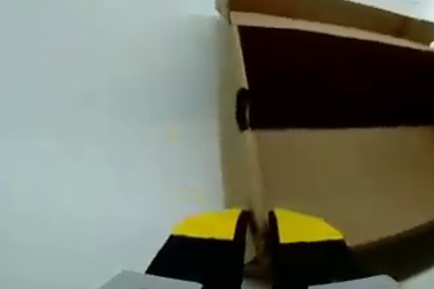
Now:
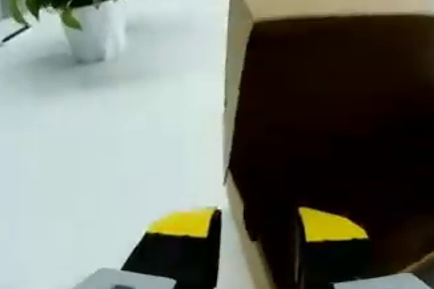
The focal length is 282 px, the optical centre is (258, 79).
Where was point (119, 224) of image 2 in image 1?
[86, 108]
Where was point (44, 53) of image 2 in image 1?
out of view
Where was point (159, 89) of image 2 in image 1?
out of view
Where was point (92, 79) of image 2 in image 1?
out of view
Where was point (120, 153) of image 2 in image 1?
[109, 34]
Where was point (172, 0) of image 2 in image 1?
out of view
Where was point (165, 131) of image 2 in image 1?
[165, 20]
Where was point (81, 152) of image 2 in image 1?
[68, 29]
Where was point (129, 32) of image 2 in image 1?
out of view
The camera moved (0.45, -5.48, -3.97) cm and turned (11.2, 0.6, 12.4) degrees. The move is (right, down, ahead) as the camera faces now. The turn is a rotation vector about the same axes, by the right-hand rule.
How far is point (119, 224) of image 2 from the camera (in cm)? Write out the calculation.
Same point in image 1: (86, 108)
Lens distortion: too large to triangulate
Estimated depth ≈ 24.9 cm
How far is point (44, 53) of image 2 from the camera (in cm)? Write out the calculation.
Same point in image 1: out of view, so can't triangulate
Estimated depth ≈ 56.0 cm
